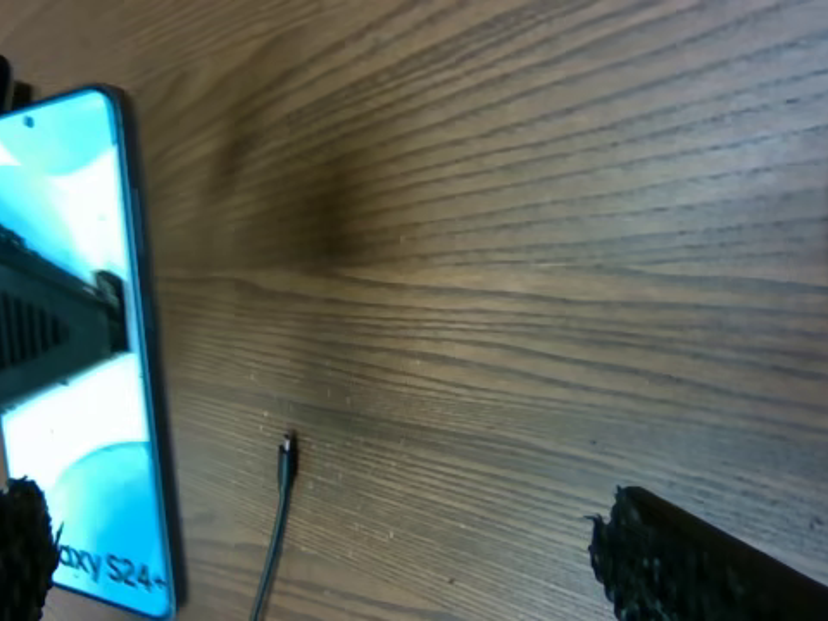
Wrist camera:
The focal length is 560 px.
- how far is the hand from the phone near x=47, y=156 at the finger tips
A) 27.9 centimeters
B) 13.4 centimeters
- B)
